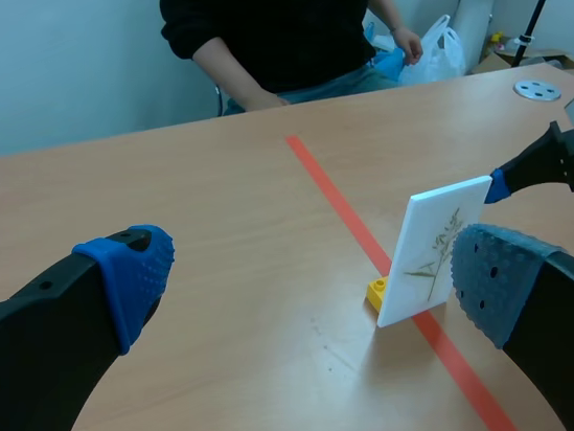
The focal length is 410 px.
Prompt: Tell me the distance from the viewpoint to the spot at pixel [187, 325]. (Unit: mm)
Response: 369 millimetres

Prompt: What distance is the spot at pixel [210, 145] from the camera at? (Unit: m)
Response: 0.590 metres

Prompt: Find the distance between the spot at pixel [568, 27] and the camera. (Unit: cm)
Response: 224.5 centimetres

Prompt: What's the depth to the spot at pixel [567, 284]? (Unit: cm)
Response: 8.1 centimetres

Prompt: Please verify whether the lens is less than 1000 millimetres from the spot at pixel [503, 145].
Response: yes

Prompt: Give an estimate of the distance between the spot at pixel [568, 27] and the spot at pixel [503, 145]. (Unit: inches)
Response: 87.9 inches

